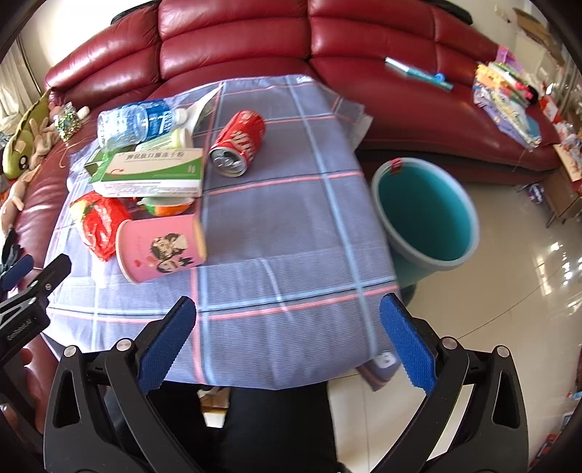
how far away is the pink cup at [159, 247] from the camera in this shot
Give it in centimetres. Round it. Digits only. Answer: 19
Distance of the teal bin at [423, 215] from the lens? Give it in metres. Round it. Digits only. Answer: 0.47
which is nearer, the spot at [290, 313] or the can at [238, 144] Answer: spot at [290, 313]
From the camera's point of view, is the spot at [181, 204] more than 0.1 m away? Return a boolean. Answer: True
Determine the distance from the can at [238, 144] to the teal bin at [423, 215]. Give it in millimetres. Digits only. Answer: 449
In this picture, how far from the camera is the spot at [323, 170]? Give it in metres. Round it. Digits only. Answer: 0.30
